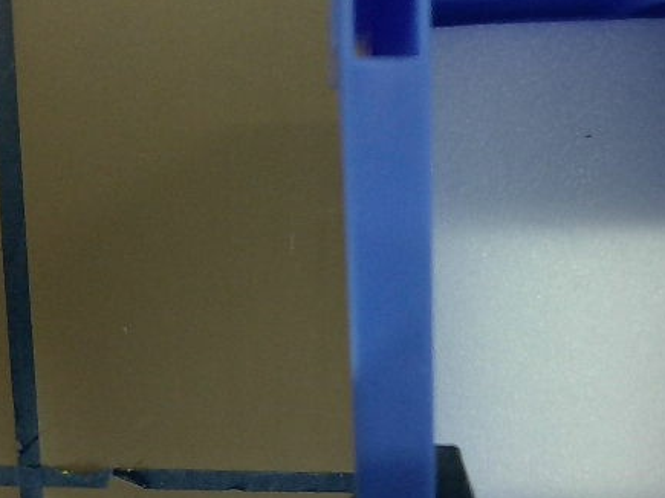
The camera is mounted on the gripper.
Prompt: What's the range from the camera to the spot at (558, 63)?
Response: 20.6 cm, roughly.

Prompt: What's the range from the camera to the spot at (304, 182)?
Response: 29.4 cm, roughly.

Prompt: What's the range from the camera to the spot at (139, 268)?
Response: 30.3 cm, roughly.

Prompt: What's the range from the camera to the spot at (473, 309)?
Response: 22.1 cm, roughly.

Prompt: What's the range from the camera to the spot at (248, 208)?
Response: 29.7 cm, roughly.

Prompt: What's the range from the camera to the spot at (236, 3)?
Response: 28.1 cm, roughly.

